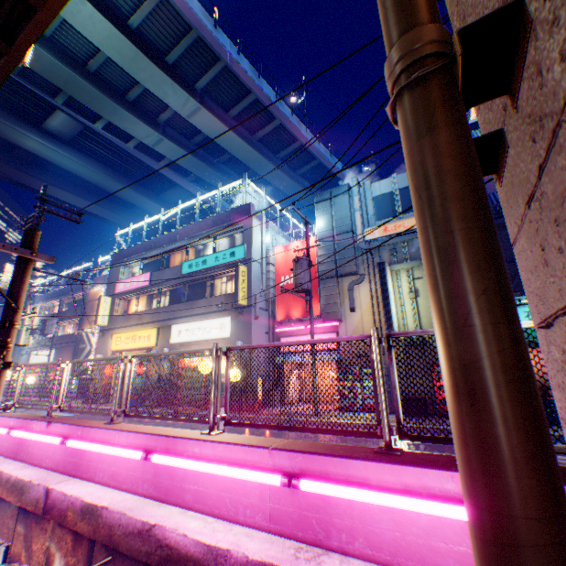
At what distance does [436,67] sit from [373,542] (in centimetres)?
353

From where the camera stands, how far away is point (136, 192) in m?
37.6

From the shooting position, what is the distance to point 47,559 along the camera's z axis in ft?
14.6

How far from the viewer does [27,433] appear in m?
5.97

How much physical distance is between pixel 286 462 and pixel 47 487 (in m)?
4.15

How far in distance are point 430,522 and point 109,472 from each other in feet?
15.5

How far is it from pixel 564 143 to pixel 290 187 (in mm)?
36019

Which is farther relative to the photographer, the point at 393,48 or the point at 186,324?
the point at 186,324

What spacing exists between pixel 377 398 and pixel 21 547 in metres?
6.38

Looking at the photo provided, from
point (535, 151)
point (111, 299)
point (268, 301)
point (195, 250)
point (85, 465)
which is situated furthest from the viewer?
point (111, 299)

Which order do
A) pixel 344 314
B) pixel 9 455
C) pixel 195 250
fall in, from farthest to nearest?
pixel 195 250 > pixel 344 314 > pixel 9 455

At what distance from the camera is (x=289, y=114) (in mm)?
29240

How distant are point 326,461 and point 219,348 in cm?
245

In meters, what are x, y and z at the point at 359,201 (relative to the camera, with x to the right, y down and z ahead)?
(4.52, -4.78, 17.25)

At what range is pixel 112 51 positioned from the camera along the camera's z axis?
20.0 m

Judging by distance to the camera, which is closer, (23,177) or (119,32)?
(119,32)

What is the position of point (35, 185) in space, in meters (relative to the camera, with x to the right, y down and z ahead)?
(-29.91, -11.80, 35.51)

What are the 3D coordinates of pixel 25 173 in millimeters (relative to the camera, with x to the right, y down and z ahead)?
(-29285, -12455, 33416)

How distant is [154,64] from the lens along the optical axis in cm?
2092

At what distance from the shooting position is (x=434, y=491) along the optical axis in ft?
8.32

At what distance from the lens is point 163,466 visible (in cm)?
418

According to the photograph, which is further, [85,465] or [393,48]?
[85,465]

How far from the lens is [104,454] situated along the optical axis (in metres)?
4.90
